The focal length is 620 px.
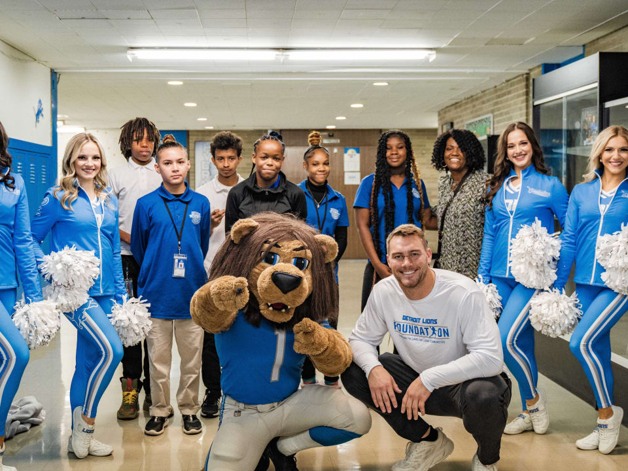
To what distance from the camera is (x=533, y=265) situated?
3167 mm

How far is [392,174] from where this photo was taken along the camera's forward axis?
12.6 ft

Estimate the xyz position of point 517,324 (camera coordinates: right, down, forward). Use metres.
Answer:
(1.05, 0.46, 3.25)

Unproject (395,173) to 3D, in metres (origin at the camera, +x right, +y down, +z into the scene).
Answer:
(0.49, -0.38, 3.82)

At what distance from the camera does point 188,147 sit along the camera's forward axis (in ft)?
43.9

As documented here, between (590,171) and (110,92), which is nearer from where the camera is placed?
(590,171)

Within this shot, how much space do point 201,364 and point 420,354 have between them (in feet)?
4.41

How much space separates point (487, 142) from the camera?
7.13m

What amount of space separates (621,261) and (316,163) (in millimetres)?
1767

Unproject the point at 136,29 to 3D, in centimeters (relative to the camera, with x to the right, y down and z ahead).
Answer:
(-152, -177, 529)

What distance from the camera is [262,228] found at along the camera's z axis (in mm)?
2370

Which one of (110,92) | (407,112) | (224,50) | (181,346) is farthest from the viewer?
(407,112)

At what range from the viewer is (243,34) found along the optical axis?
556 centimetres

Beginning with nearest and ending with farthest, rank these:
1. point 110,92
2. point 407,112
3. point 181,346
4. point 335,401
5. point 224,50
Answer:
point 335,401, point 181,346, point 224,50, point 110,92, point 407,112

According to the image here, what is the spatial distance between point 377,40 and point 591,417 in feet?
12.2

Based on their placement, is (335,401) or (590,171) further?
(590,171)

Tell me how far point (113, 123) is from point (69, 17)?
24.6 feet

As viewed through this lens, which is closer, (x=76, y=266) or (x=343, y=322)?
(x=76, y=266)

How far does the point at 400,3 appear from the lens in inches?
182

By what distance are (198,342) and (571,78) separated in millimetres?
3205

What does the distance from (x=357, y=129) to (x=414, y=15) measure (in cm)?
803

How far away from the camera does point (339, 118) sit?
441 inches

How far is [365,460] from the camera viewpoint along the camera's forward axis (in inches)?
119
